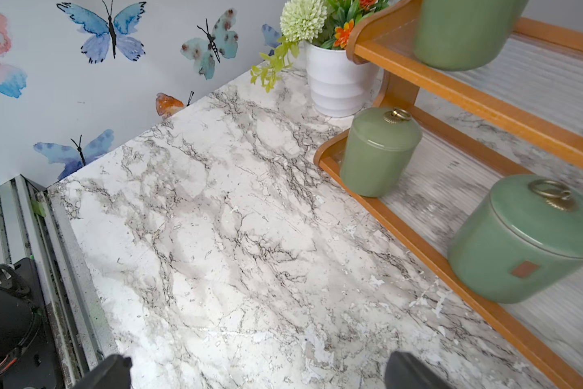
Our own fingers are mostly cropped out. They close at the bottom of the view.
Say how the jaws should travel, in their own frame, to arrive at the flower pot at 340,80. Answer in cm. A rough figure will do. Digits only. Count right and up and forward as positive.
12, 7, 38
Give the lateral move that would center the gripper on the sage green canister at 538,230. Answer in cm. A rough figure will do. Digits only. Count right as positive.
21
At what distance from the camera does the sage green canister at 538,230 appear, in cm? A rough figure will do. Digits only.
21
